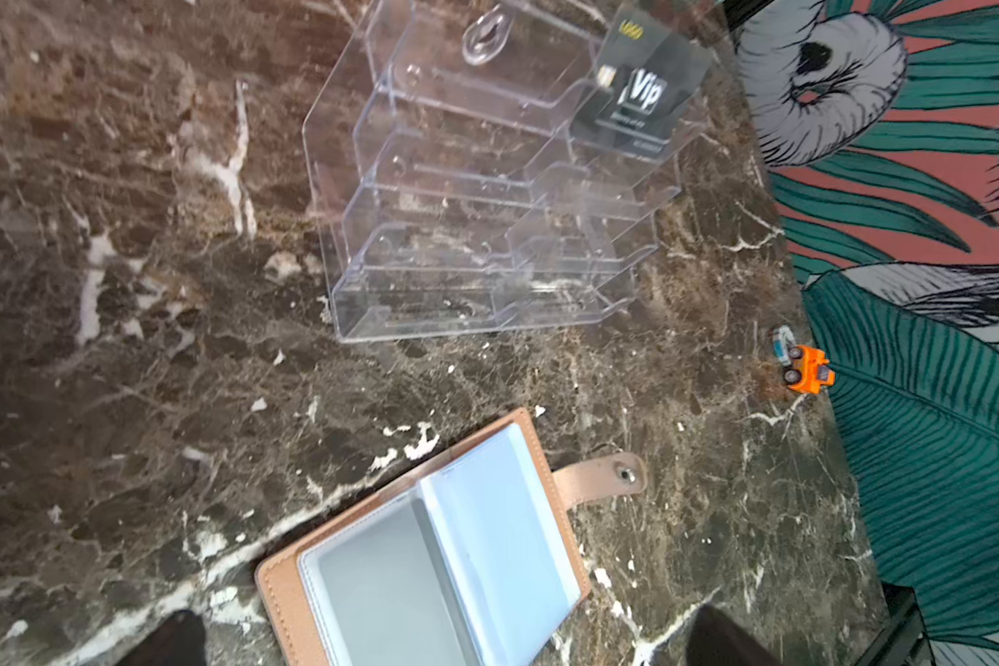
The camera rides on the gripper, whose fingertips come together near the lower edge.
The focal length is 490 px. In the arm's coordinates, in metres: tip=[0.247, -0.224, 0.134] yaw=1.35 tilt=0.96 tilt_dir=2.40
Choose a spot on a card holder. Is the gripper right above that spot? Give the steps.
Card holder: pixel (423, 595)
Where the gripper would land: (264, 585)
Error right in the image ~ 0.068 m
Error up in the image ~ -0.007 m
Image right, in the arm's axes = (cos(yaw), sin(yaw)) = (cos(1.35), sin(1.35)) = (0.219, 0.976)
Image up, in the arm's axes = (-sin(yaw), cos(yaw)) = (-0.976, 0.219)
Move = error right * image right + error up * image up = 0.068 * (0.219, 0.976) + (-0.007) * (-0.976, 0.219) = (0.022, 0.065) m
Goal = tip + move = (0.247, -0.224) + (0.022, 0.065) = (0.269, -0.159) m
Length of the move = sqrt(0.022**2 + 0.065**2) = 0.069 m
Lined up (within 0.02 m)? 0.069 >= 0.02, so no
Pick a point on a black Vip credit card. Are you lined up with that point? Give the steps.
Black Vip credit card: pixel (653, 67)
Where the gripper would land: (264, 585)
Error right in the image ~ 0.134 m
Error up in the image ~ 0.223 m
Image right, in the arm's axes = (cos(yaw), sin(yaw)) = (cos(1.35), sin(1.35)) = (0.219, 0.976)
Image up, in the arm's axes = (-sin(yaw), cos(yaw)) = (-0.976, 0.219)
Move = error right * image right + error up * image up = 0.134 * (0.219, 0.976) + 0.223 * (-0.976, 0.219) = (-0.188, 0.180) m
Goal = tip + move = (0.247, -0.224) + (-0.188, 0.180) = (0.059, -0.044) m
Length of the move = sqrt((-0.188)**2 + 0.180**2) = 0.260 m
Lined up (within 0.02 m)? 0.260 >= 0.02, so no
